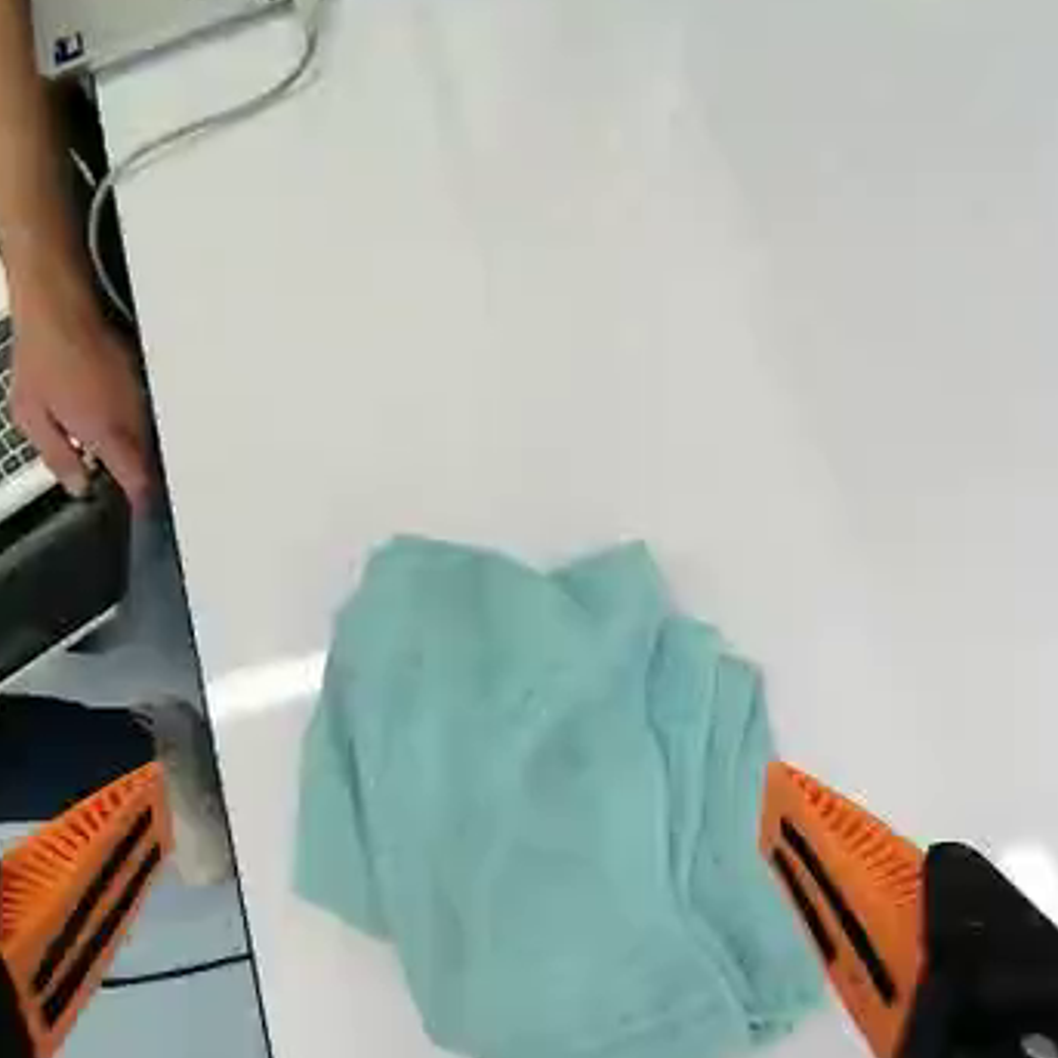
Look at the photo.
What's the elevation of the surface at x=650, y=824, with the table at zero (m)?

0.032 m

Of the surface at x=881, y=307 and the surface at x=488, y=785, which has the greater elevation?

the surface at x=488, y=785

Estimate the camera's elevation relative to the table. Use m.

0.309 m

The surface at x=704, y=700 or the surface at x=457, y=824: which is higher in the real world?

the surface at x=457, y=824

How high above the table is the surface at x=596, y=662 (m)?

0.041 m

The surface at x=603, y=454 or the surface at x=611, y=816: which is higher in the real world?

the surface at x=611, y=816

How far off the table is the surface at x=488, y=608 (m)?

0.045 m

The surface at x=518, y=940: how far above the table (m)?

0.053 m

